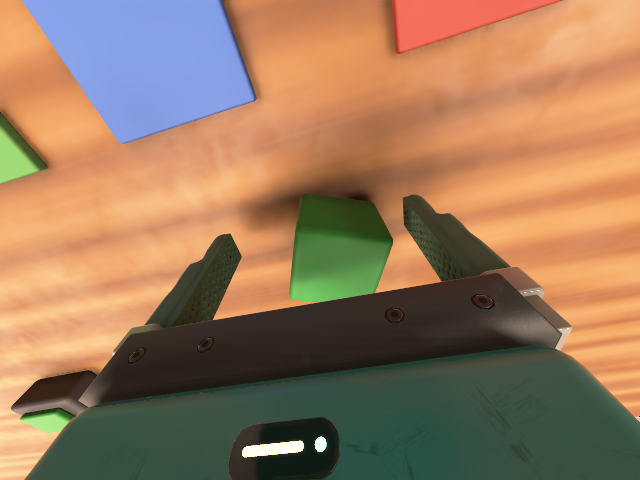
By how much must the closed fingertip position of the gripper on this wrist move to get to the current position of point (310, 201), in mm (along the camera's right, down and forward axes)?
(-4, -18, 1)

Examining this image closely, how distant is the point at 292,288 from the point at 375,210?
2.93 inches

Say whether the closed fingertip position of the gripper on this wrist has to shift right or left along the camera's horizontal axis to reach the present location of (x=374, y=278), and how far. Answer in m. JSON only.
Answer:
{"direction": "right", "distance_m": 0.035}

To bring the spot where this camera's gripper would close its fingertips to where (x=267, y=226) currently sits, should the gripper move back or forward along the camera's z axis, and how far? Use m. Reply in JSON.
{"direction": "forward", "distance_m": 0.030}

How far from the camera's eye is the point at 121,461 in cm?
4.3

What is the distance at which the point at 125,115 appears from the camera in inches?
5.29

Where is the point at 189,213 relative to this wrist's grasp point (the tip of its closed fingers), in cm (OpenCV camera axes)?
(-9.6, -1.3, 2.4)

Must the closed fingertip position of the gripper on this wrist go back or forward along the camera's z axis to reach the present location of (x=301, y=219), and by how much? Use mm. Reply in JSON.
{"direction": "back", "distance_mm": 22}

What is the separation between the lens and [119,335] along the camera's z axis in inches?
9.87

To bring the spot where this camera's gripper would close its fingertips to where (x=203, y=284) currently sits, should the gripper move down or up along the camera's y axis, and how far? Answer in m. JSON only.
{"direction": "down", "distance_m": 0.029}

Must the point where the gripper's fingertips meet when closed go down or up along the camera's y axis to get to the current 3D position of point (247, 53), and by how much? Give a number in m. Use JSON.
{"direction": "up", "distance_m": 0.094}

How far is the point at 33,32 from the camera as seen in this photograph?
0.121 m

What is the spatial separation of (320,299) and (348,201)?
0.227 ft

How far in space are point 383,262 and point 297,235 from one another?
0.052m

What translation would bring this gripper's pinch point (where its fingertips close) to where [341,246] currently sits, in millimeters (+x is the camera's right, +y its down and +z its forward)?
(14, 11, -25)

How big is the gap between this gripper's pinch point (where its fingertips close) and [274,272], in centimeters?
7.6

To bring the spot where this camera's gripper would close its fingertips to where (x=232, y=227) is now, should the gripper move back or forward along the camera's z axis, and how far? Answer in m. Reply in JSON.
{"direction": "forward", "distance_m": 0.030}

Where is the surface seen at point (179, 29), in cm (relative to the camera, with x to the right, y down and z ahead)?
(-6.9, -10.4, 11.5)

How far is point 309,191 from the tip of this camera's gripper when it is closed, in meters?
0.032

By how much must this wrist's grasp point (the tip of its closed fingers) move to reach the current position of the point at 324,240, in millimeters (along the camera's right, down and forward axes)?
(5, 8, -27)
